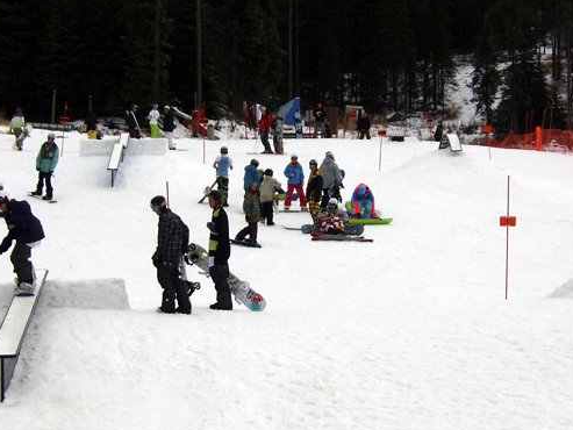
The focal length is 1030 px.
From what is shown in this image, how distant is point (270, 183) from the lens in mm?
23464

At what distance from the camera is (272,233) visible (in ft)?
75.8

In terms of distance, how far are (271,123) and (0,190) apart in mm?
15083

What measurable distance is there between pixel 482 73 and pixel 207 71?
26551 millimetres

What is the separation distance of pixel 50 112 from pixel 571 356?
44490 mm

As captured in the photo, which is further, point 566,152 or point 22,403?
point 566,152

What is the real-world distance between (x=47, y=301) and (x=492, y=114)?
59912 millimetres

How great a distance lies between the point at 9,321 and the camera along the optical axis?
11411mm

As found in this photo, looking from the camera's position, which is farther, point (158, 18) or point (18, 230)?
point (158, 18)

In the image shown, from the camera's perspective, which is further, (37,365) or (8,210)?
(8,210)

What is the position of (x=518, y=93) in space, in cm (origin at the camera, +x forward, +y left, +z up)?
(6277, -1422, 743)

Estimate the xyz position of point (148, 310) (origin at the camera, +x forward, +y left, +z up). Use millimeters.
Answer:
(13688, 1825, -1264)

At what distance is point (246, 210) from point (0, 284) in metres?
9.13

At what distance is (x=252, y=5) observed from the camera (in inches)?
2383

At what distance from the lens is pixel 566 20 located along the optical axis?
209 feet

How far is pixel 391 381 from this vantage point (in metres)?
11.4

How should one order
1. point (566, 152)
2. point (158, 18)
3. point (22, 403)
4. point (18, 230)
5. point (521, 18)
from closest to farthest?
point (22, 403) < point (18, 230) < point (566, 152) < point (158, 18) < point (521, 18)

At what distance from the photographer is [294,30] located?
7759 centimetres

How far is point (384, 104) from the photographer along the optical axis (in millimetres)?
79273

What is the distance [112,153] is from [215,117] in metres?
24.8

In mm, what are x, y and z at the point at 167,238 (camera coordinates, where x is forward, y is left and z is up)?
(13331, 1527, -306)

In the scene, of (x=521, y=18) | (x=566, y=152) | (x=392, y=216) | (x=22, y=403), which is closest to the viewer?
(x=22, y=403)

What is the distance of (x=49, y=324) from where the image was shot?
40.4ft
